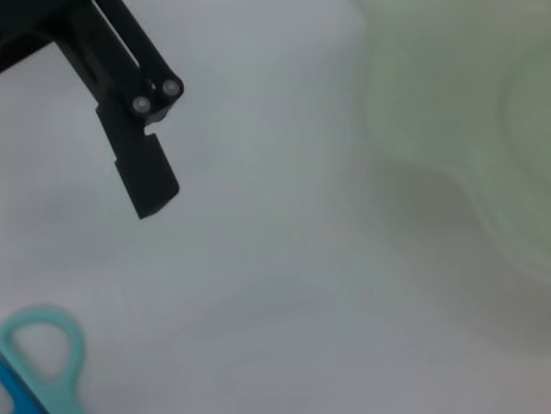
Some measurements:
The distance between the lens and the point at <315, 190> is 13.3 inches.
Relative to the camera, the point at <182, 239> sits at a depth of 13.0 inches.
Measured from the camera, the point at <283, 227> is 13.0 inches away.
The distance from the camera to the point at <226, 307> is 12.4 inches.
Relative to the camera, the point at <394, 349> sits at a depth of 11.9 inches.
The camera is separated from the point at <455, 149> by 13.0 inches.
